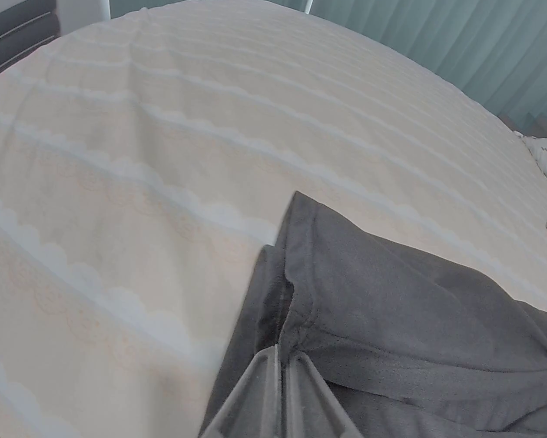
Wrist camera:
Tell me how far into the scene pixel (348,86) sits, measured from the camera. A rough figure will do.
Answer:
It's about 0.33 m away.
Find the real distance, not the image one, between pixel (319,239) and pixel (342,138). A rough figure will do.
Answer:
My estimate is 0.14 m.
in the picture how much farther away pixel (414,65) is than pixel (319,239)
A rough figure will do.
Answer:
Estimated 0.61 m.
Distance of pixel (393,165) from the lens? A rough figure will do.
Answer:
Depth: 0.23 m.
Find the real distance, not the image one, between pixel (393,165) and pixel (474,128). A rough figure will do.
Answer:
I get 0.54 m.
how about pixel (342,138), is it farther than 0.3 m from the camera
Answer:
no
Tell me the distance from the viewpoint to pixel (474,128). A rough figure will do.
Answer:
I'd say 0.48 m.
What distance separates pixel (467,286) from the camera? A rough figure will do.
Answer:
I'd estimate 0.15 m.
